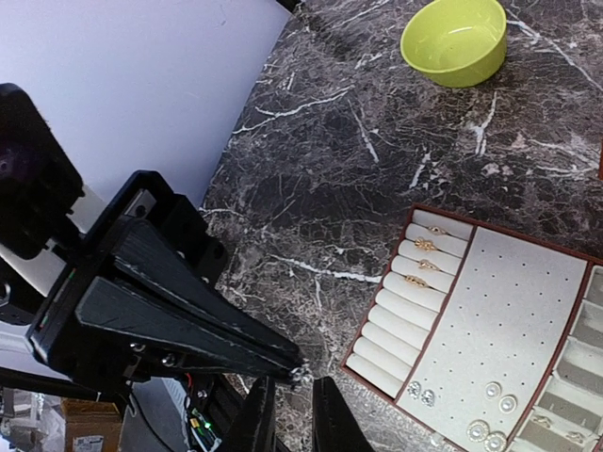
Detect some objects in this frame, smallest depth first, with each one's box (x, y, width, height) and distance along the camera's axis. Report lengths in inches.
- gold ring: [532, 415, 20, 13], 5.4 in
- jewelry box: [342, 204, 261, 248], 7.1 in
- gold ring: [415, 237, 23, 14], 9.5 in
- yellow-green bowl: [400, 0, 107, 88], 10.9 in
- cardboard box: [61, 399, 61, 53], 21.9 in

